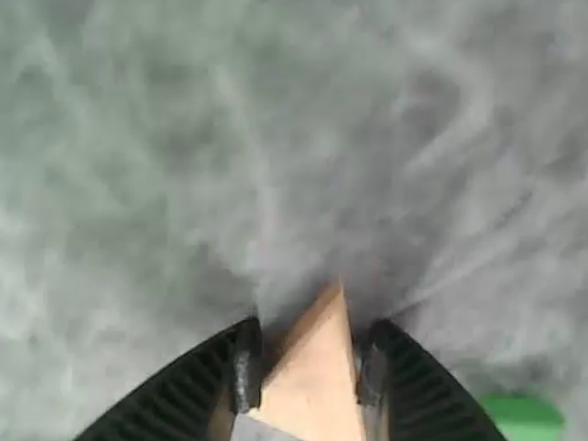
* **the spot at pixel column 106, row 371 vs the spot at pixel column 174, row 21 nearer:** the spot at pixel column 174, row 21
* **the pale wooden triangle @ column 315, row 402 camera distance:** 12 cm
* **the spot at pixel column 443, row 13 depth estimate:** 9 cm
